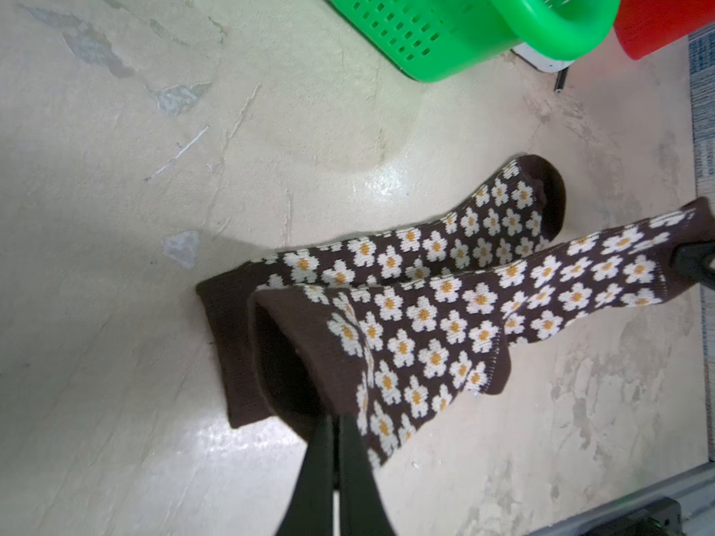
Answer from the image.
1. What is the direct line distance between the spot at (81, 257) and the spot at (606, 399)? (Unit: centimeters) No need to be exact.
About 46 centimeters.
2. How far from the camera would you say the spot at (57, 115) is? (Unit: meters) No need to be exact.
About 0.12 meters.
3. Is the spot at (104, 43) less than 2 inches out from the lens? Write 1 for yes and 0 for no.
0
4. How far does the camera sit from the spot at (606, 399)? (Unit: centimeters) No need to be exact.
About 33 centimeters.
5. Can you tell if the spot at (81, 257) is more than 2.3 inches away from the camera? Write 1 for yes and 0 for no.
1
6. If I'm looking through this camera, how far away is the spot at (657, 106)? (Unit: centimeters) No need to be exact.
About 46 centimeters.
